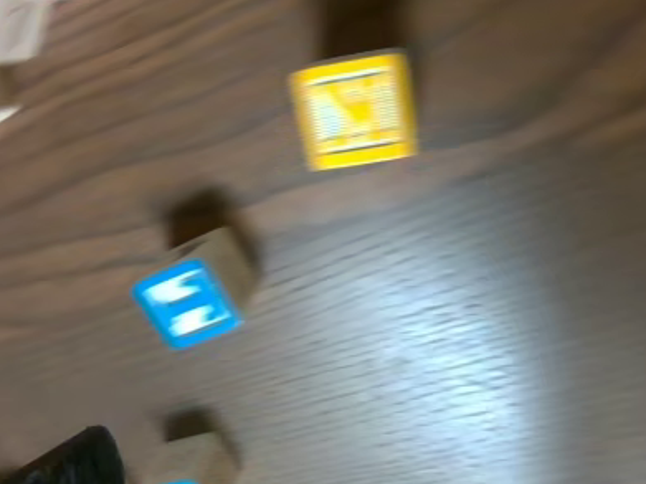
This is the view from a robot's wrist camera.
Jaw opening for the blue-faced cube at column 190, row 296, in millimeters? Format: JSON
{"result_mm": 42}
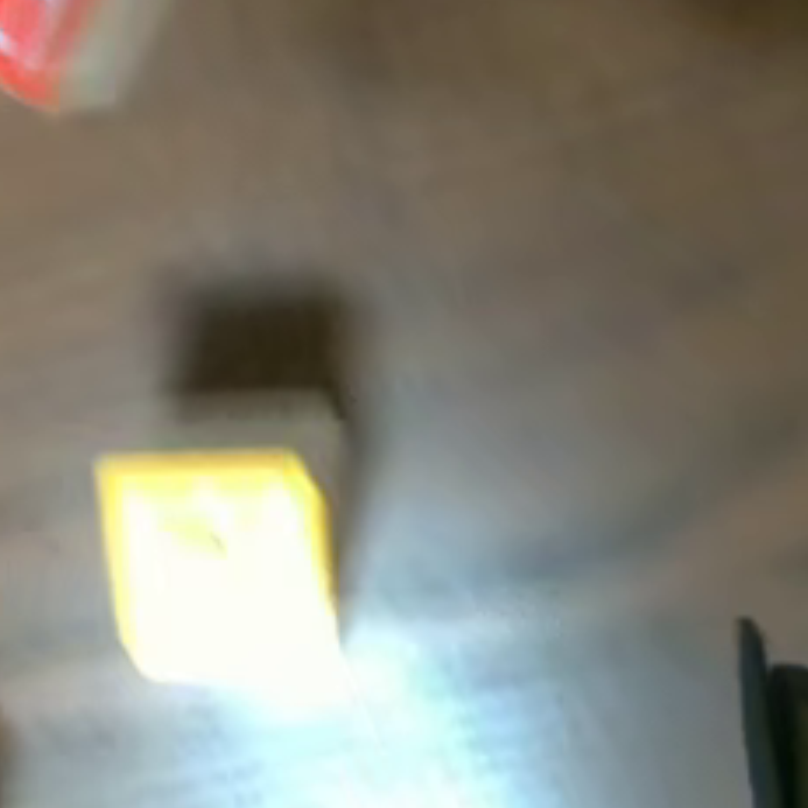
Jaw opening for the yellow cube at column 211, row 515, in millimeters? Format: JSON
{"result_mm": 31}
